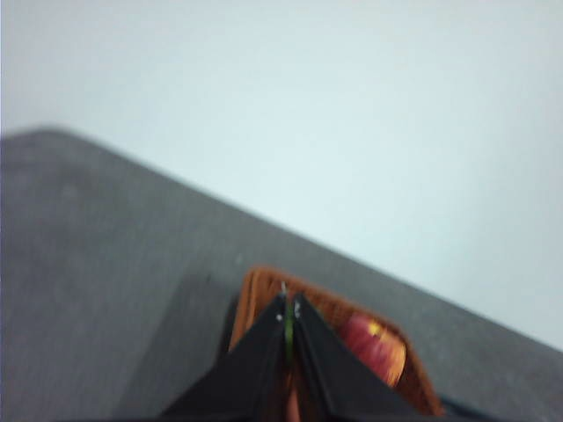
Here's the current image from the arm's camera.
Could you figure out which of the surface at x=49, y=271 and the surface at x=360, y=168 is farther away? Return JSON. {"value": "surface at x=360, y=168"}
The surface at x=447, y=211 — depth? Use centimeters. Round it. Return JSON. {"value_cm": 76}
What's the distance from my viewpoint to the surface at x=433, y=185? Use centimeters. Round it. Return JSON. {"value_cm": 75}
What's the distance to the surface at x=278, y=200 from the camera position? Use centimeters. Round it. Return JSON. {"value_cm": 75}
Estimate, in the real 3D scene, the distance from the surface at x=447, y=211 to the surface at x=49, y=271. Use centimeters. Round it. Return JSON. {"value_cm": 65}
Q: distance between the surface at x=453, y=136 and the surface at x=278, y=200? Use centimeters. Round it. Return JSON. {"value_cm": 34}
